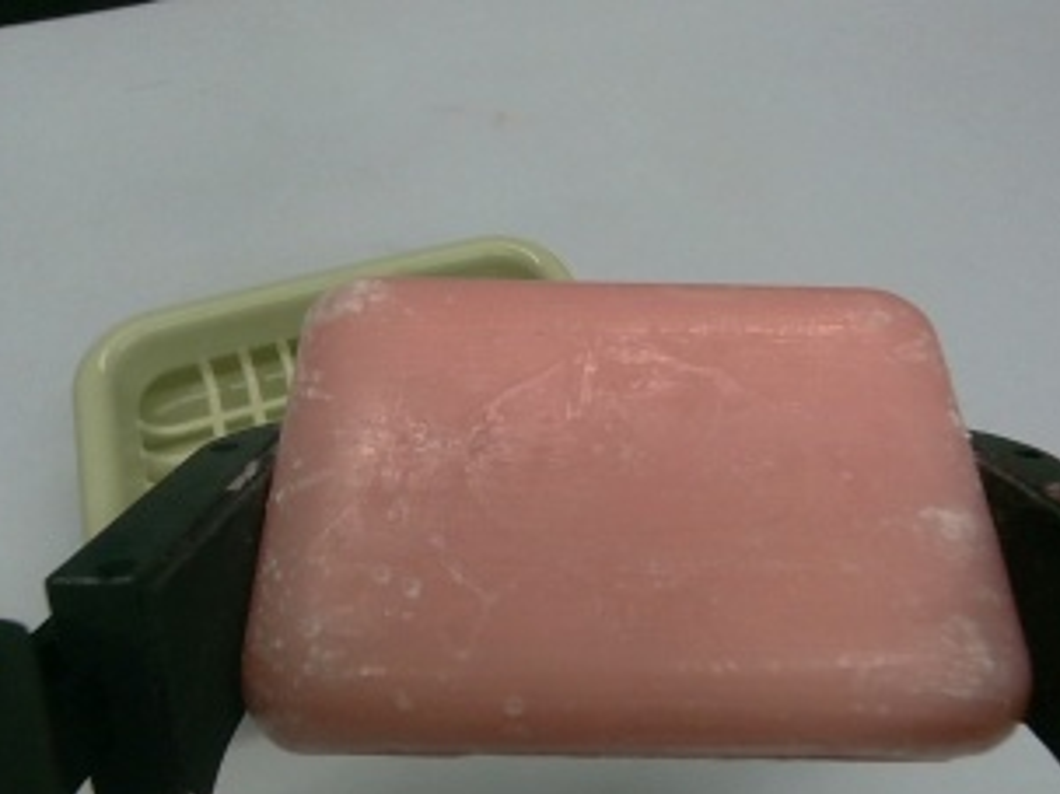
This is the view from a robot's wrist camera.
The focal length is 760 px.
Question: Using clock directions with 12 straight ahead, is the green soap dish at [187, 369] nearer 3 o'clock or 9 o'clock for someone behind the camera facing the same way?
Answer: 9 o'clock

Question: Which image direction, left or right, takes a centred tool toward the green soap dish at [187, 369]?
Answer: left

